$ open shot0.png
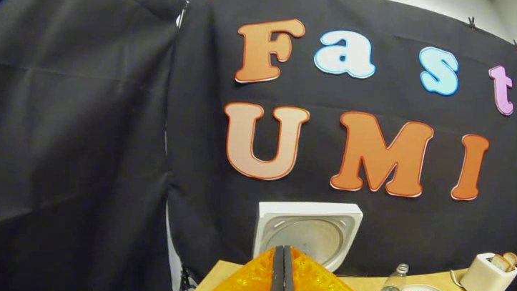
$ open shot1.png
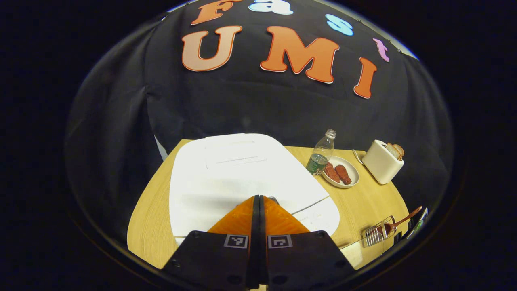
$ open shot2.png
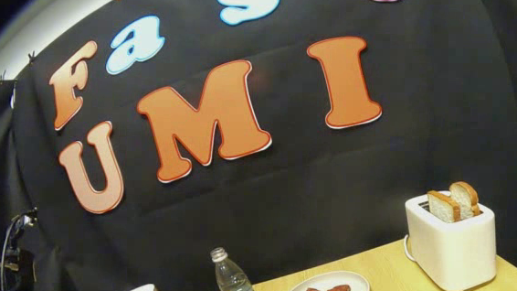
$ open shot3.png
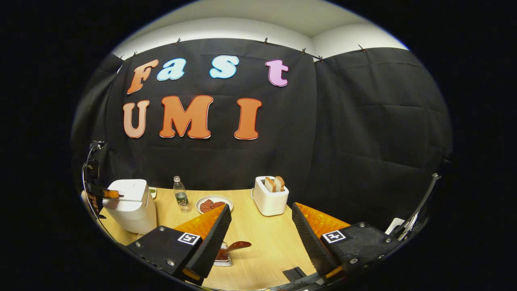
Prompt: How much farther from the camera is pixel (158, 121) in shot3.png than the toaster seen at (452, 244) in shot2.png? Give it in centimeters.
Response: 27.7 centimetres.

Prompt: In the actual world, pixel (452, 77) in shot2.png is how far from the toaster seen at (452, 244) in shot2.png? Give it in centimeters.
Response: 61.8 centimetres.

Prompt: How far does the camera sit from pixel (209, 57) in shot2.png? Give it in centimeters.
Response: 84.6 centimetres.

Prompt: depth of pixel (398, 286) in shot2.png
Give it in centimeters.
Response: 48.8 centimetres.

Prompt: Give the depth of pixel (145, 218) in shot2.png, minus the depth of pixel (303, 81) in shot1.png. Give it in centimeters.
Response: 38.9 centimetres.

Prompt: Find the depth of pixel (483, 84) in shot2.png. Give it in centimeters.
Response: 71.6 centimetres.

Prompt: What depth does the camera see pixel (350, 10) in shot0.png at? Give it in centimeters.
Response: 77.3 centimetres.

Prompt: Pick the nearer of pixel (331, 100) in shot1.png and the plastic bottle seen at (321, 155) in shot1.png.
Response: The plastic bottle seen at (321, 155) in shot1.png.

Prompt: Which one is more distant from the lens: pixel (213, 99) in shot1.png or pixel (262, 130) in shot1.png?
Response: Pixel (262, 130) in shot1.png.

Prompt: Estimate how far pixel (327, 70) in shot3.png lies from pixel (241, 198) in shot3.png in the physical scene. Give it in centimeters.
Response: 127.5 centimetres.

